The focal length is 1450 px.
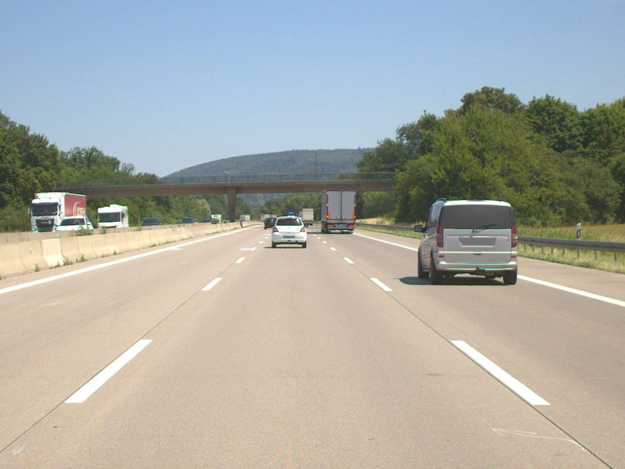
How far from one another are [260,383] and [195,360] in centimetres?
221

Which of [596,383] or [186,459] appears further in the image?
[596,383]

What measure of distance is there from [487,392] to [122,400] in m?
3.19

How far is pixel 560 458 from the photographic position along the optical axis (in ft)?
30.4

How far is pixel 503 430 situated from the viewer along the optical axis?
10.5m

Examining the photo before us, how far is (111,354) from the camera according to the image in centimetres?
1587

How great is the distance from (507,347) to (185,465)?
28.7 ft

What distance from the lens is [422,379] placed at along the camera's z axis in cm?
1368

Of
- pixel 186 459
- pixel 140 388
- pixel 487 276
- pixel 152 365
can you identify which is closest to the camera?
pixel 186 459

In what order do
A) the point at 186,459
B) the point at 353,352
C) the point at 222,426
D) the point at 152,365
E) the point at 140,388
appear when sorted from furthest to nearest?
the point at 353,352 → the point at 152,365 → the point at 140,388 → the point at 222,426 → the point at 186,459

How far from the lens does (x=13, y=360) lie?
15.3 metres

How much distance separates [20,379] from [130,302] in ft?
40.3

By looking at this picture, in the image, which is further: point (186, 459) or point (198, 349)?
point (198, 349)

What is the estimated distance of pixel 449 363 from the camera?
15.2 metres

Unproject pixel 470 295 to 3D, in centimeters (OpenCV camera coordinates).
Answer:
(304, 117, 2804)

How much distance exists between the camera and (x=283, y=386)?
13060 mm

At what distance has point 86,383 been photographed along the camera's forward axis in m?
13.2

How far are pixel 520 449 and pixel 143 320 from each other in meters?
11.9

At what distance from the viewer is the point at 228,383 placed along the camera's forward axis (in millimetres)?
13366

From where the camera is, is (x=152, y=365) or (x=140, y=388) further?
(x=152, y=365)

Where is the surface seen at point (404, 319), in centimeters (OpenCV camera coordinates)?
(136, 125, 2159)

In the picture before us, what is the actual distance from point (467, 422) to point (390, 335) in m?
7.77

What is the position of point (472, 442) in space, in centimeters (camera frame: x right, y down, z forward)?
(108, 140, 985)
